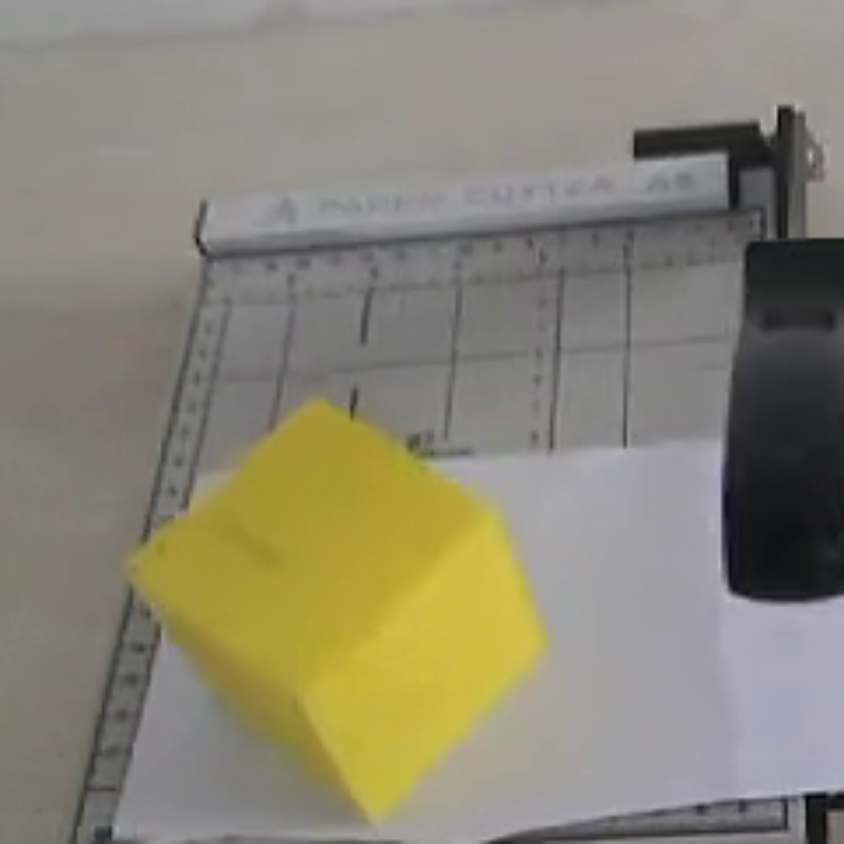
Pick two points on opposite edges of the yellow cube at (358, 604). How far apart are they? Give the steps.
Actual size ≈ 8.0 cm
Opposite edges: (232, 477), (474, 720)
Size in the image = sqrt((474 - 232)^2 + (720 - 477)^2) = 343 px
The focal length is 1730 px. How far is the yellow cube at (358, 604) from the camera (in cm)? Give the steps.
Depth = focal length * actual size / size in the image = 1730 * 8.0 / 343 = 40.3 cm
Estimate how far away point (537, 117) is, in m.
0.603
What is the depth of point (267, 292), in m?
0.518
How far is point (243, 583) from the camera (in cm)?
38.0
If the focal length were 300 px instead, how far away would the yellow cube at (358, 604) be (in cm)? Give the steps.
Depth = focal length * actual size / size in the image = 300 * 8.0 / 343 = 7.0 cm
